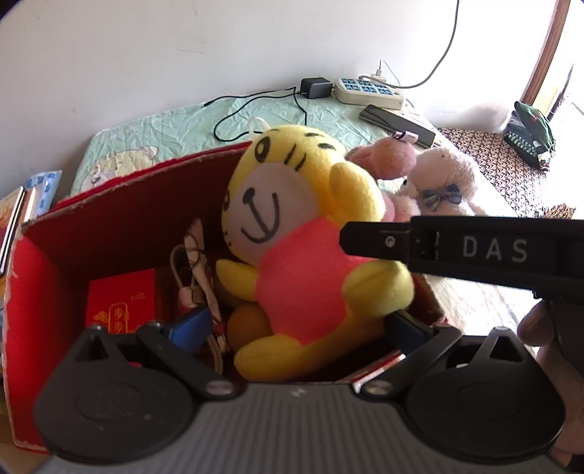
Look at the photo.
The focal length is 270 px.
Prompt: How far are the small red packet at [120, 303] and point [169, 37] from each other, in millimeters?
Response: Somewhere around 495 mm.

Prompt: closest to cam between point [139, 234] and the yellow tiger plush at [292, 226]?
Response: The yellow tiger plush at [292, 226] is closer to the camera.

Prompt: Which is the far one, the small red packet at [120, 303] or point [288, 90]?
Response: Point [288, 90] is the more distant one.

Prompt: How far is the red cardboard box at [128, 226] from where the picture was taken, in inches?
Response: 8.2 in or so.

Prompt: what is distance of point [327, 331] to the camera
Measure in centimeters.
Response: Estimated at 15.1 cm.

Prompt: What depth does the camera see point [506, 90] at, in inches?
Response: About 31.4 in.

